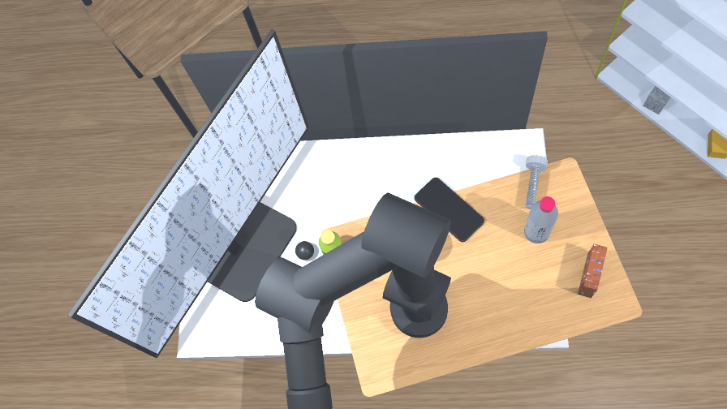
Judge whether the bolt seen at [535, 168] lies more than 0.78 m away from the camera. True or false?
=> True.
Taking the monitor seen at [205, 213] as the reference, how far behind it is the phone seen at [449, 208] in depth in m? Digits only.
=> 0.24
which is nearer, the point at [650, 47] or the ball seen at [304, 250]
=> ball seen at [304, 250]
